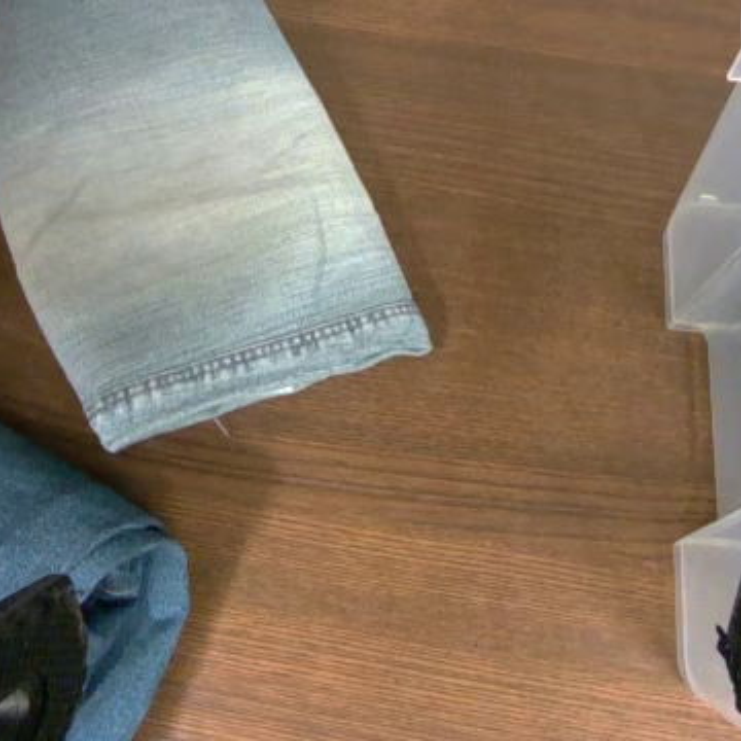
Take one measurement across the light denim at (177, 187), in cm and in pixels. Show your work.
Actual size ≈ 15.9 cm
Endpoints: (10, 245), (336, 133)
Size in pixels = sqrt((336 - 10)^2 + (245 - 133)^2) = 345 px
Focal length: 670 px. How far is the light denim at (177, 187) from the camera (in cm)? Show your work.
Depth = focal length * actual size / size in pixels = 670 * 15.9 / 345 = 30.9 cm
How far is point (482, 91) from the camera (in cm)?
37.8
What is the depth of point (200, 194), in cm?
30.8
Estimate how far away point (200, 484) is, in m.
0.309
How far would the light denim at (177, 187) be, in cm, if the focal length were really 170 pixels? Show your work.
Depth = focal length * actual size / size in pixels = 170 * 15.9 / 345 = 7.8 cm
